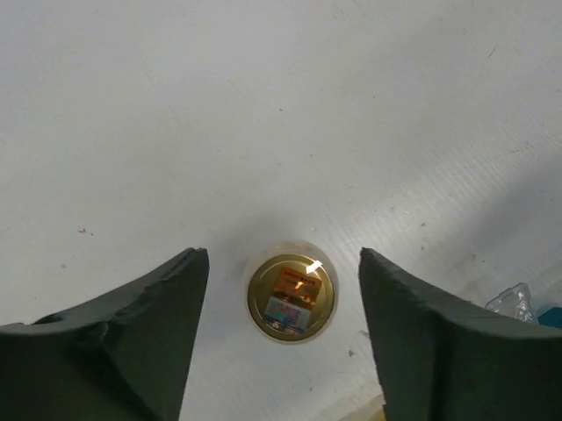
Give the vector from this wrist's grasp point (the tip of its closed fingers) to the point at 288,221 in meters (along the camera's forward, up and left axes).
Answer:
(0.094, 0.013, -0.005)

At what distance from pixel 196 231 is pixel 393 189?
143 mm

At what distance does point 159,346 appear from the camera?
95mm

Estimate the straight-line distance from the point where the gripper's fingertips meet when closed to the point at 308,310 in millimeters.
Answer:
26

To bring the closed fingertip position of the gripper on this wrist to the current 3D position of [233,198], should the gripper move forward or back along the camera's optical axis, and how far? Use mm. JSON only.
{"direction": "forward", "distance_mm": 99}

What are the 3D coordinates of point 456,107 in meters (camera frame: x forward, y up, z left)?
(0.251, 0.078, -0.128)

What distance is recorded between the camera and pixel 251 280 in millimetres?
146

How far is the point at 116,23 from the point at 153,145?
0.363ft

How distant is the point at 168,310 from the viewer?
0.10 m

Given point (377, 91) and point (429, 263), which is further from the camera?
point (377, 91)

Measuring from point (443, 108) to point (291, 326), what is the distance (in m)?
0.20

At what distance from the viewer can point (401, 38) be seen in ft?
0.86

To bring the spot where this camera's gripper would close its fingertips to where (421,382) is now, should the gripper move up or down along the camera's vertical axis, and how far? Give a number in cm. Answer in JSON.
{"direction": "down", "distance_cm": 2.1}

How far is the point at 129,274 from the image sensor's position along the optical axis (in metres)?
0.24

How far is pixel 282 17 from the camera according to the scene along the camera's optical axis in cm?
26.8

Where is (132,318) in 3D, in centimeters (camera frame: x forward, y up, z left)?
(7.8, -2.4, 3.4)

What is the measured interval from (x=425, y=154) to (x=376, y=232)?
0.07 meters

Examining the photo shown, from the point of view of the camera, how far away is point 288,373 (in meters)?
0.23

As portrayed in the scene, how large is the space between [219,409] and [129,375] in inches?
6.91

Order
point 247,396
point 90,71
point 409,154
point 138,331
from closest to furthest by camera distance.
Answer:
point 138,331
point 247,396
point 409,154
point 90,71

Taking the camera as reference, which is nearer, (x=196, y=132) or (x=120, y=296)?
(x=120, y=296)

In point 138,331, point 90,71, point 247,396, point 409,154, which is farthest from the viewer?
point 90,71

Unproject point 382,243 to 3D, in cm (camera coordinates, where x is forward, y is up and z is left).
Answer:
(23.8, -2.0, -7.0)

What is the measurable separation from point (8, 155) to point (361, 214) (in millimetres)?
271

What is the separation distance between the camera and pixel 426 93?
253mm

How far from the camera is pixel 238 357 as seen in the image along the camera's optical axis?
23.1cm
